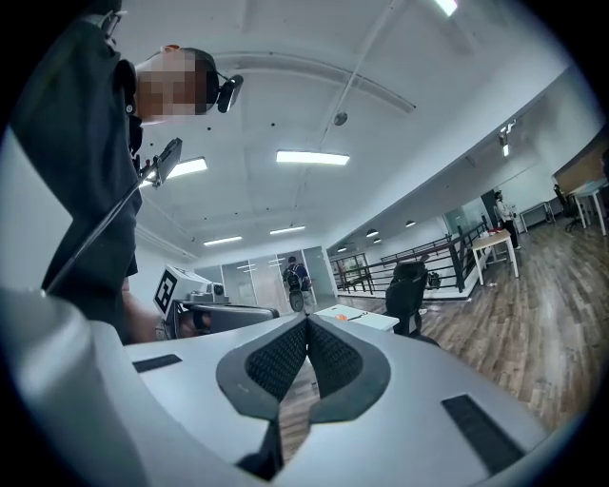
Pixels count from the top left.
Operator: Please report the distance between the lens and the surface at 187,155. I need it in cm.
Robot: About 189.5 centimetres
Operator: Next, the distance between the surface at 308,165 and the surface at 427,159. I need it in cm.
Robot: About 245.9 centimetres
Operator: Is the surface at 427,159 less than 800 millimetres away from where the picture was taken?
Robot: No
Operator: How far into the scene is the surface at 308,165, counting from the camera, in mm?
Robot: About 3134 millimetres
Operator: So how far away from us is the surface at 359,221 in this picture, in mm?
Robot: About 4040 millimetres
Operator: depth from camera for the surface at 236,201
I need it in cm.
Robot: About 365.6 centimetres
